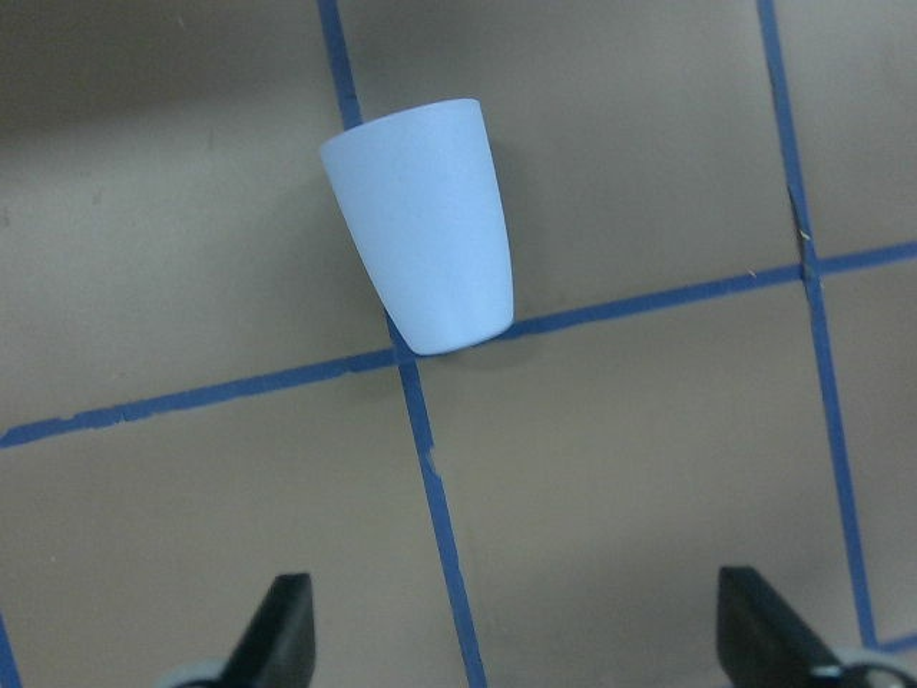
Operator question: how far should I jog the arm left/right and up/down to center on the cup near (424, 222) (inches)? Just the number. Count right and up as positive.
=> (-1.1, 3.8)
How far past the fingertips, in the pointing direction, is the cup near (424, 222) (inches)? Just the number.
=> 5.5
